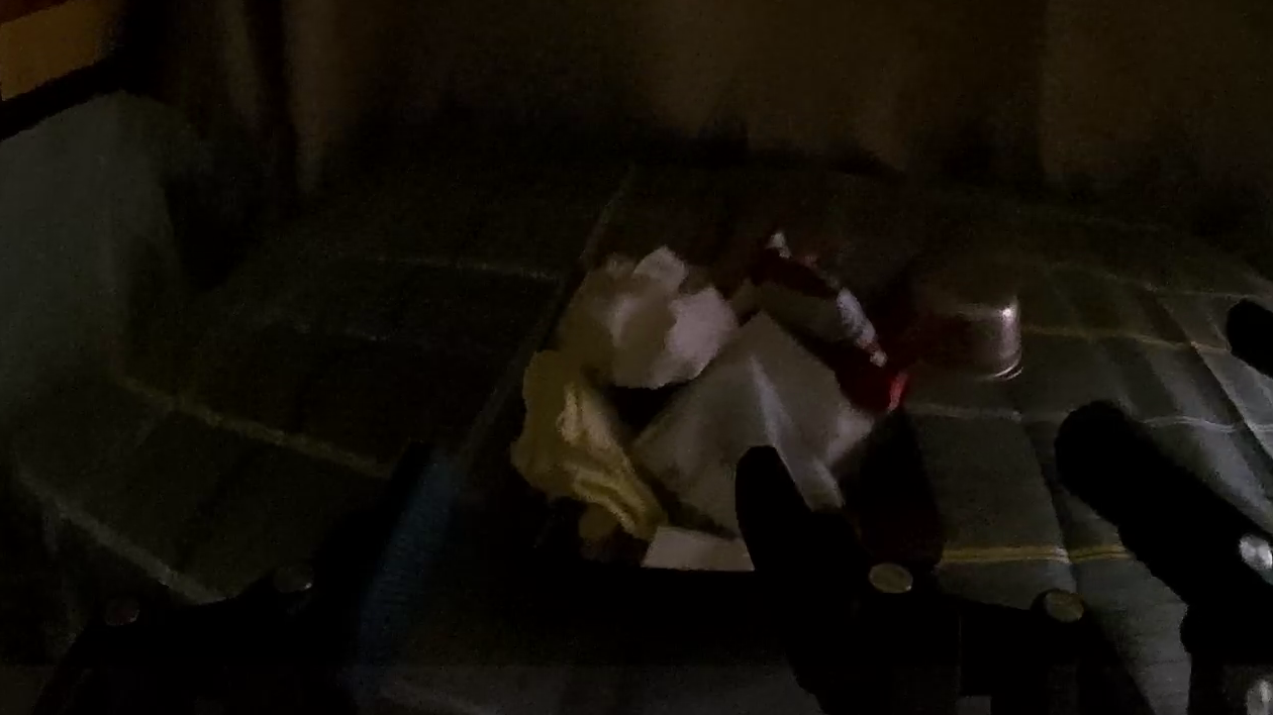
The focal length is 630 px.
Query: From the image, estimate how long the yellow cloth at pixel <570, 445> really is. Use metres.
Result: It comes to about 0.084 m.
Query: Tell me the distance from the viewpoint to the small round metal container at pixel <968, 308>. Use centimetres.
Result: About 36.8 cm.
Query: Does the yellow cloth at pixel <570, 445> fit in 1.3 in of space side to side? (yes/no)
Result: no
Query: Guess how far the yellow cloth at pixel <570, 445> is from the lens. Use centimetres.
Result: That's 24.6 cm.
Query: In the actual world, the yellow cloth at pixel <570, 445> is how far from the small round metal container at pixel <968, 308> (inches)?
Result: Just about 11.5 in.
